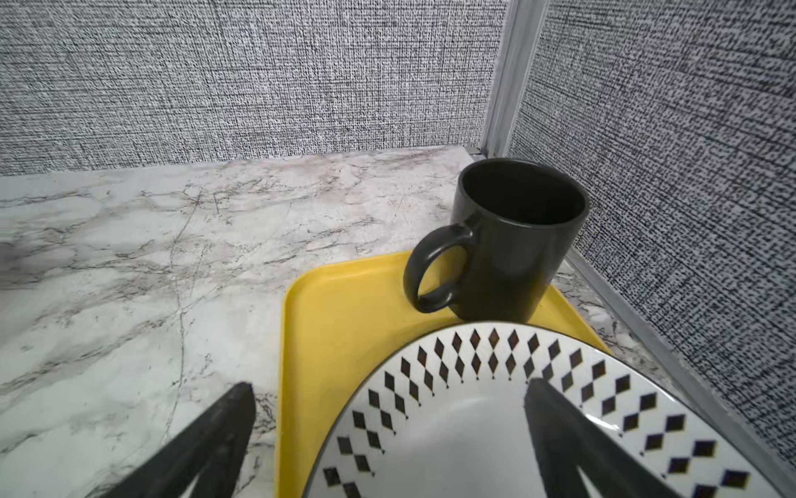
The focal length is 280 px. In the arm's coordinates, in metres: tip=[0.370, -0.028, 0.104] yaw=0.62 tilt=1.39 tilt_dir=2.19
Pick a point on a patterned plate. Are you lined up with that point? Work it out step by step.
Patterned plate: pixel (498, 408)
Going straight down, the gripper lands at: (390, 478)
Error right in the image: about 0.066 m
Error up in the image: about 0.033 m
Image right, in the arm's axes = (cos(yaw), sin(yaw)) = (cos(0.62), sin(0.62)) = (0.814, 0.581)
Image up, in the arm's axes = (-sin(yaw), cos(yaw)) = (-0.581, 0.814)
Move = error right * image right + error up * image up = 0.066 * (0.814, 0.581) + 0.033 * (-0.581, 0.814) = (0.035, 0.065) m
New position = tip + move = (0.370, -0.028) + (0.035, 0.065) = (0.405, 0.037) m
Length of the move = sqrt(0.035^2 + 0.065^2) = 0.074 m
Lined up (within 0.02 m)? 0.074 >= 0.02, so no
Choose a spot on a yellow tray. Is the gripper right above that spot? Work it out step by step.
Yellow tray: pixel (349, 317)
Going straight down, the gripper lands at: (390, 478)
Error right in the image: about -0.032 m
Error up in the image: about 0.098 m
Image right, in the arm's axes = (cos(yaw), sin(yaw)) = (cos(0.62), sin(0.62)) = (0.814, 0.581)
Image up, in the arm's axes = (-sin(yaw), cos(yaw)) = (-0.581, 0.814)
Move = error right * image right + error up * image up = -0.032 * (0.814, 0.581) + 0.098 * (-0.581, 0.814) = (-0.083, 0.061) m
New position = tip + move = (0.370, -0.028) + (-0.083, 0.061) = (0.287, 0.033) m
Length of the move = sqrt((-0.083)^2 + 0.061^2) = 0.103 m
Lined up (within 0.02 m)? 0.103 >= 0.02, so no
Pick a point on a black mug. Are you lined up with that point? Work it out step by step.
Black mug: pixel (520, 206)
Going straight down, the gripper lands at: (390, 478)
Error right in the image: about 0.110 m
Error up in the image: about 0.160 m
Image right, in the arm's axes = (cos(yaw), sin(yaw)) = (cos(0.62), sin(0.62)) = (0.814, 0.581)
Image up, in the arm's axes = (-sin(yaw), cos(yaw)) = (-0.581, 0.814)
Move = error right * image right + error up * image up = 0.110 * (0.814, 0.581) + 0.160 * (-0.581, 0.814) = (-0.003, 0.194) m
New position = tip + move = (0.370, -0.028) + (-0.003, 0.194) = (0.367, 0.166) m
Length of the move = sqrt((-0.003)^2 + 0.194^2) = 0.194 m
Lined up (within 0.02 m)? 0.194 >= 0.02, so no
